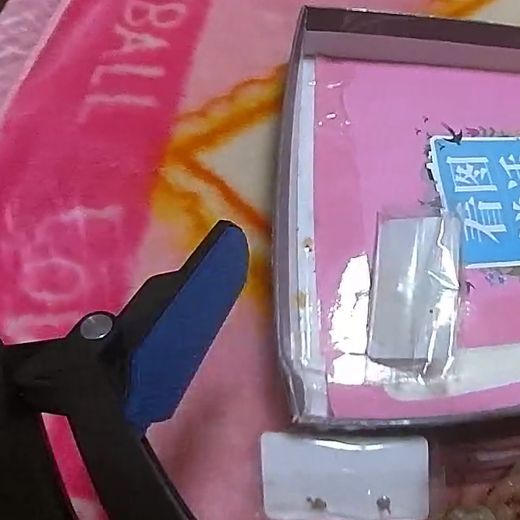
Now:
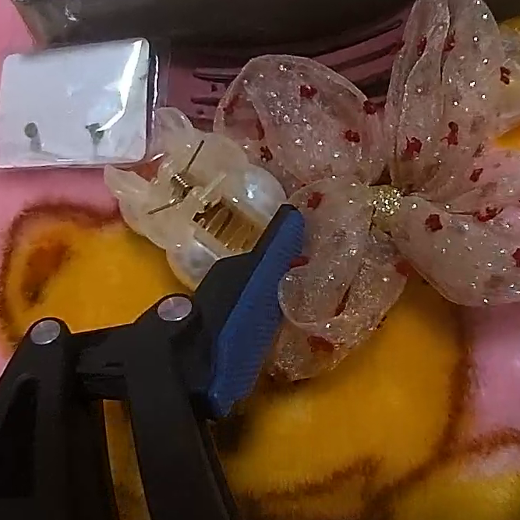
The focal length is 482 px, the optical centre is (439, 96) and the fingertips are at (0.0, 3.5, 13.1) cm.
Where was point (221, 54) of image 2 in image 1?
[472, 432]
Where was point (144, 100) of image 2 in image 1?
[427, 484]
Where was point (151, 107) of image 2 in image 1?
[429, 484]
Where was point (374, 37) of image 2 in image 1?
out of view
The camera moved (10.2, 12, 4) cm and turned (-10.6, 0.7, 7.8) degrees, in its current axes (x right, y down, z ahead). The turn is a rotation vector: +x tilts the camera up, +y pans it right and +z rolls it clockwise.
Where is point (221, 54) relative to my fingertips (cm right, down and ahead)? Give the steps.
Match in image 1: (472, 432)
Lens distortion: too large to triangulate
Estimated depth ~ 14.8 cm
Right of the camera ~ -7.3 cm
Down from the camera ~ -1.4 cm
Offset = (right, down, depth) - fingertips = (-7.3, -1.4, 14.8) - (0.0, 3.5, 13.1) = (-7.3, -4.9, 1.7) cm
If I closed now, would that point be between the fingertips? no
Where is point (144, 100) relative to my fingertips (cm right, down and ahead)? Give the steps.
Match in image 1: (427, 484)
Lens distortion: too large to triangulate
Estimated depth ~ 12.7 cm
Right of the camera ~ -9.0 cm
Down from the camera ~ 0.1 cm
Offset = (right, down, depth) - fingertips = (-9.0, 0.1, 12.7) - (0.0, 3.5, 13.1) = (-9.0, -3.4, -0.4) cm
If I closed now, would that point be between the fingertips? no
